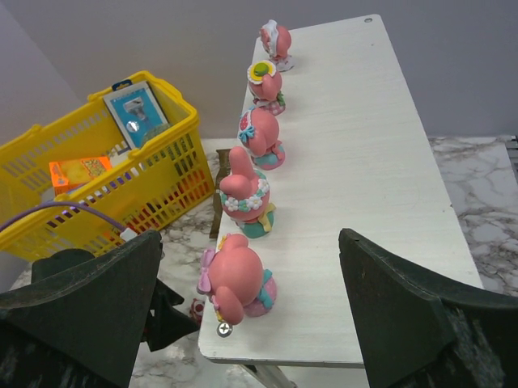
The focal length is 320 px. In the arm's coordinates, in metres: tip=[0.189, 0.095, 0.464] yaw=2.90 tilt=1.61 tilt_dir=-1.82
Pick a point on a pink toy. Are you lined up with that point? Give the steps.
Pink toy: pixel (257, 133)
Going straight down, the gripper lands at: (286, 320)
Error right in the picture ≈ -0.009 m
Error up in the picture ≈ 0.152 m
Picture right, in the arm's axes = (cos(yaw), sin(yaw)) = (cos(2.90), sin(2.90)) = (-0.971, 0.239)
Picture up, in the arm's axes = (-sin(yaw), cos(yaw)) = (-0.239, -0.971)
Move = error right · picture right + error up · picture up = -0.009 · (-0.971, 0.239) + 0.152 · (-0.239, -0.971) = (-0.028, -0.150) m
New position = tip + move = (0.189, 0.095) + (-0.028, -0.150) = (0.161, -0.055) m
Distance to move = √((-0.028)² + (-0.150)²) = 0.153 m
Lined up (within 0.02 m)? 0.153 ≥ 0.02, so no
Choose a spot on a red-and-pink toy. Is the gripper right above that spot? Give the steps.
Red-and-pink toy: pixel (276, 38)
Going straight down, the gripper lands at: (286, 320)
Error right in the picture ≈ 0.017 m (measured parallel to the ground, though from here the point appears left of the landing spot)
Error up in the picture ≈ 0.337 m
Picture right, in the arm's axes = (cos(yaw), sin(yaw)) = (cos(2.90), sin(2.90)) = (-0.971, 0.239)
Picture up, in the arm's axes = (-sin(yaw), cos(yaw)) = (-0.239, -0.971)
Move = error right · picture right + error up · picture up = 0.017 · (-0.971, 0.239) + 0.337 · (-0.239, -0.971) = (-0.097, -0.323) m
New position = tip + move = (0.189, 0.095) + (-0.097, -0.323) = (0.092, -0.228) m
Distance to move = √((-0.097)² + (-0.323)²) = 0.337 m
Lined up (within 0.02 m)? 0.337 ≥ 0.02, so no
